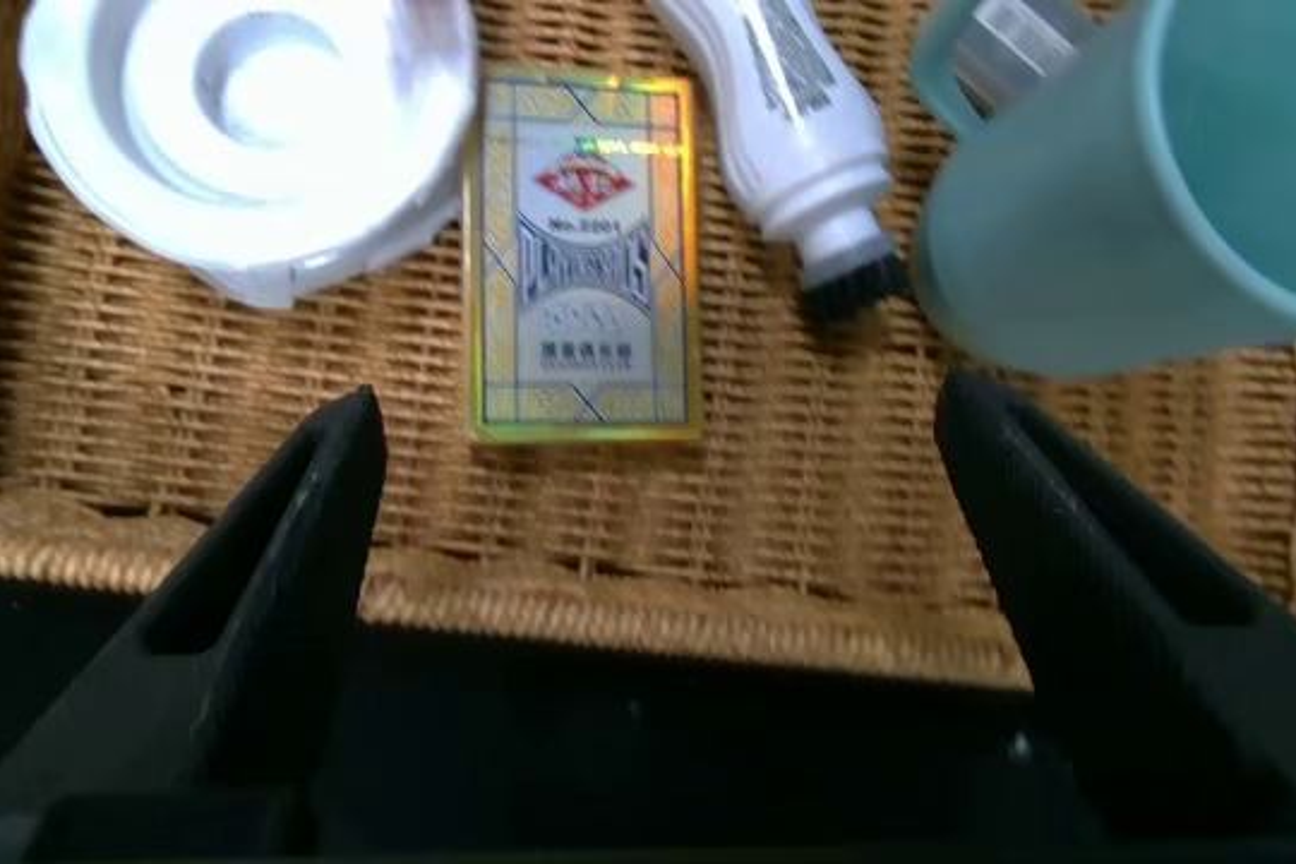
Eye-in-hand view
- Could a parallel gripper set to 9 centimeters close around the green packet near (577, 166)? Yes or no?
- Yes.
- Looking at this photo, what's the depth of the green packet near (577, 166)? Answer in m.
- 0.204 meters.
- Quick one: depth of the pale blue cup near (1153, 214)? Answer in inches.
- 5.3 inches.
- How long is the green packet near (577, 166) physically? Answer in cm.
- 9.8 centimeters.
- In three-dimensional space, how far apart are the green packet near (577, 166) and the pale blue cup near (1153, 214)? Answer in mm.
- 128 millimeters.
